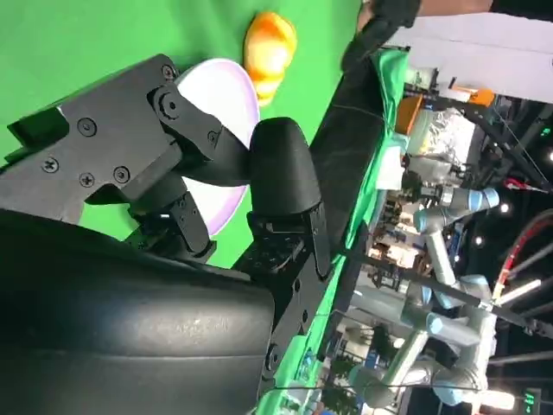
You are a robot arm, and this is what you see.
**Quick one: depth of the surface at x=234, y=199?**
Approximately 0.446 m.

